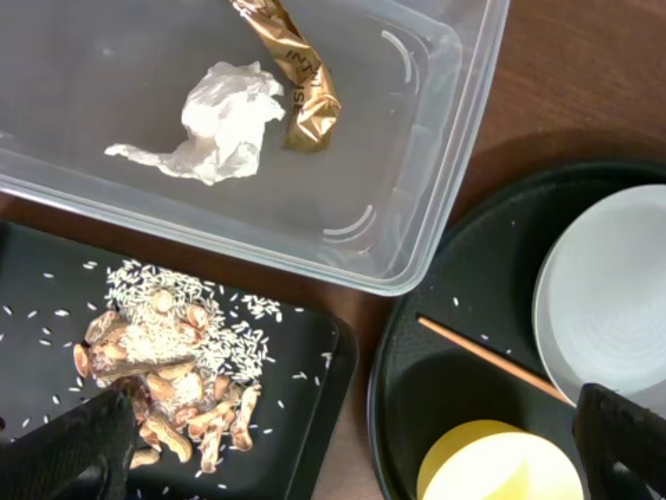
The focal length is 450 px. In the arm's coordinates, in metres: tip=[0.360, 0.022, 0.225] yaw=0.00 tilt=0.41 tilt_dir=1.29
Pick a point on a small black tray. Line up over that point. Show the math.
Small black tray: at (7, 379)
Going straight down, the gripper lands at: (317, 277)
Error right in the image ~ -0.212 m
Error up in the image ~ -0.071 m
Image right, in the arm's axes = (cos(yaw), sin(yaw)) = (cos(0.00), sin(0.00)) = (1.000, 0.000)
Image up, in the arm's axes = (-sin(yaw), cos(yaw)) = (0.000, 1.000)
Move = error right * image right + error up * image up = -0.212 * (1.000, 0.000) + (-0.071) * (0.000, 1.000) = (-0.212, -0.071) m
New position = tip + move = (0.360, 0.022) + (-0.212, -0.071) = (0.148, -0.049) m
Length of the move = sqrt((-0.212)**2 + (-0.071)**2) = 0.224 m
Lined up already (within 0.02 m)? 0.224 >= 0.02, so no
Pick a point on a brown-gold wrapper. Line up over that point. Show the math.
Brown-gold wrapper: at (312, 113)
Going straight down, the gripper lands at: (317, 277)
Error right in the image ~ -0.006 m
Error up in the image ~ 0.109 m
Image right, in the arm's axes = (cos(yaw), sin(yaw)) = (cos(0.00), sin(0.00)) = (1.000, 0.000)
Image up, in the arm's axes = (-sin(yaw), cos(yaw)) = (0.000, 1.000)
Move = error right * image right + error up * image up = -0.006 * (1.000, 0.000) + 0.109 * (0.000, 1.000) = (-0.006, 0.109) m
New position = tip + move = (0.360, 0.022) + (-0.006, 0.109) = (0.354, 0.131) m
Length of the move = sqrt((-0.006)**2 + 0.109**2) = 0.109 m
Lined up already (within 0.02 m)? 0.109 >= 0.02, so no
